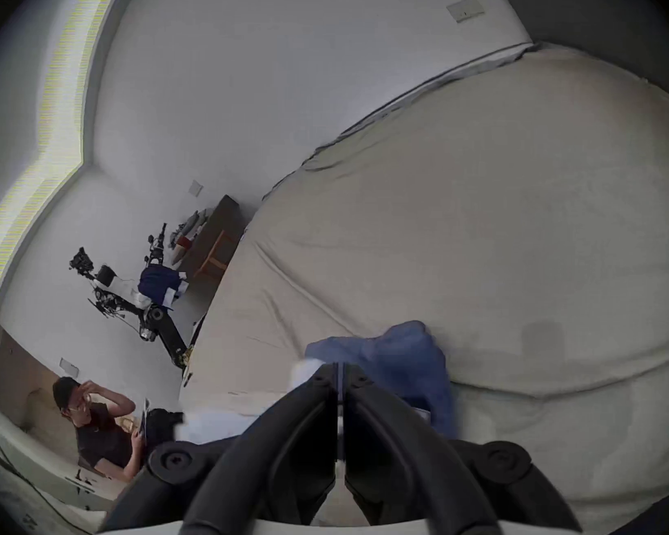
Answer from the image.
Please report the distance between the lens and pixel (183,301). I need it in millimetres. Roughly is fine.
~1781 mm
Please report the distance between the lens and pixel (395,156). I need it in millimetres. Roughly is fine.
~609 mm
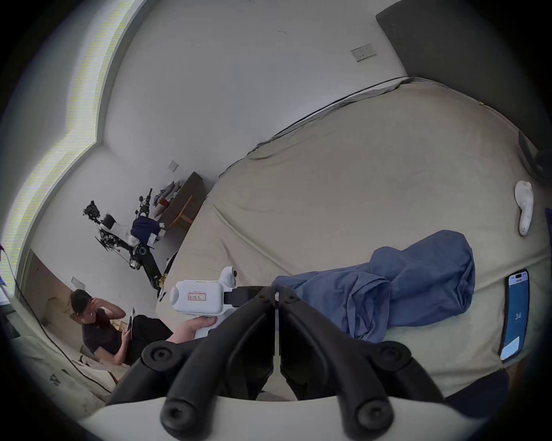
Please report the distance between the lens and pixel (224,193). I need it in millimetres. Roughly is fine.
~1132 mm
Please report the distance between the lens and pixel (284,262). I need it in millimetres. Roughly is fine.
~412 mm
